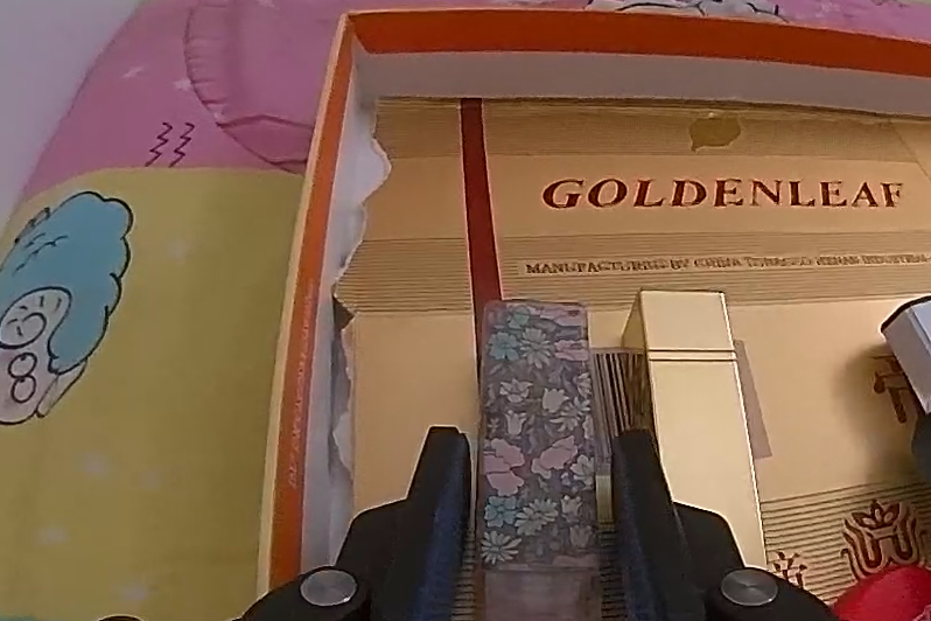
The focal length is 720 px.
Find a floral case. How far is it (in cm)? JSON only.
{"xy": [539, 468], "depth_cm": 11.5}
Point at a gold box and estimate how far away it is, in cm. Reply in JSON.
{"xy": [694, 398], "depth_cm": 12.7}
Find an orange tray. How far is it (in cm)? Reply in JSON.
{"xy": [315, 211], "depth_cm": 14.3}
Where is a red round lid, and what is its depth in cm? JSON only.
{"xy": [893, 602], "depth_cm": 11.0}
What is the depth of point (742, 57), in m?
0.21
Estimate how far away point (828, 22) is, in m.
0.28
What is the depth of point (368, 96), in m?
0.21
